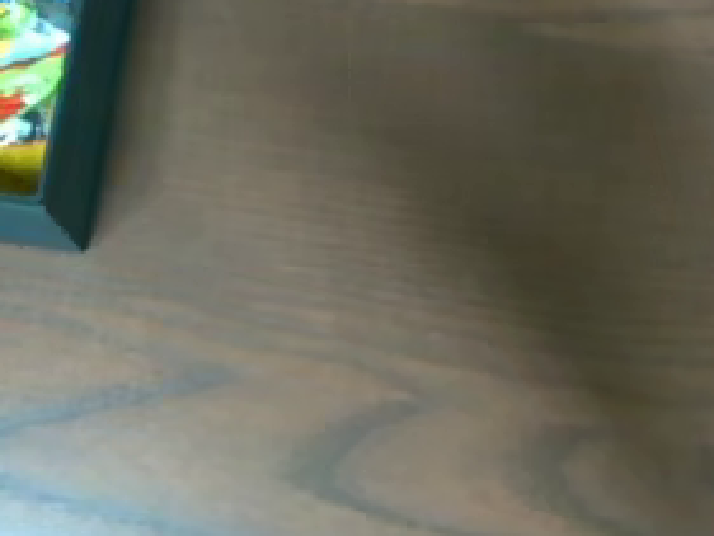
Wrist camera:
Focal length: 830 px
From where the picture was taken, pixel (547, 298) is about 37.0cm away.
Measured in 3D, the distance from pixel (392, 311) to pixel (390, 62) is 11.5cm.
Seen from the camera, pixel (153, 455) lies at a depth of 33.2cm.
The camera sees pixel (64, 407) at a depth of 33.0cm.
